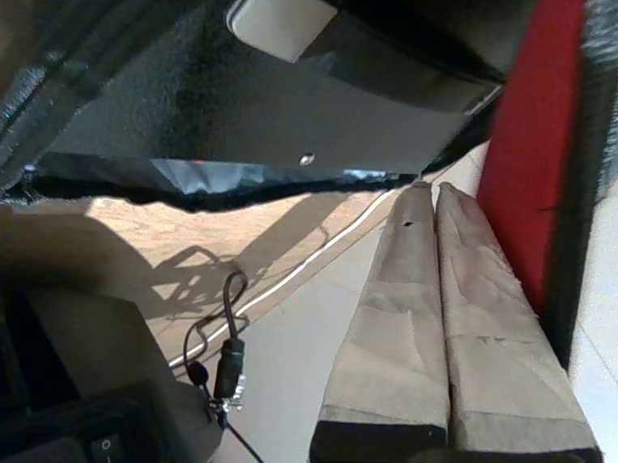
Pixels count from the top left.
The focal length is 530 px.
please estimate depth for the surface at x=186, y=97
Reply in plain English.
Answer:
That's 18.6 centimeters.
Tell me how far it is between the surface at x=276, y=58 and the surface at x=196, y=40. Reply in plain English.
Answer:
Close to 3.2 centimeters.
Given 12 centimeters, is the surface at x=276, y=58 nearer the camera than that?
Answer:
no
